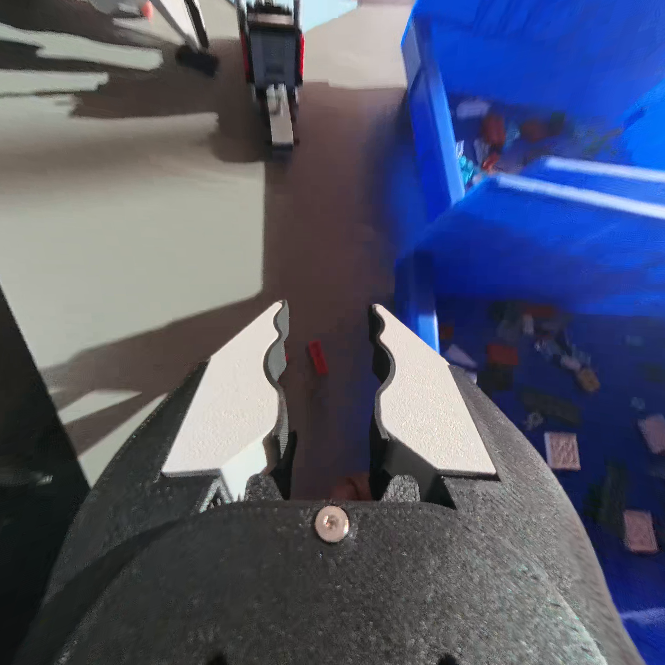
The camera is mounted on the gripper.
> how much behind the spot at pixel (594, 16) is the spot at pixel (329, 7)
4.6 cm
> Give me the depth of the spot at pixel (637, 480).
21.1 cm
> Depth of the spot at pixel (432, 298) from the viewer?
16.4 cm
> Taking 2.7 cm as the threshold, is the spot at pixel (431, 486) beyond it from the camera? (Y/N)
Y
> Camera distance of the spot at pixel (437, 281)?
20.3 cm
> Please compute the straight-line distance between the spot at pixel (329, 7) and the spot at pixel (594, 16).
24.2 cm
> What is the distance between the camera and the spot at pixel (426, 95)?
21.2 cm
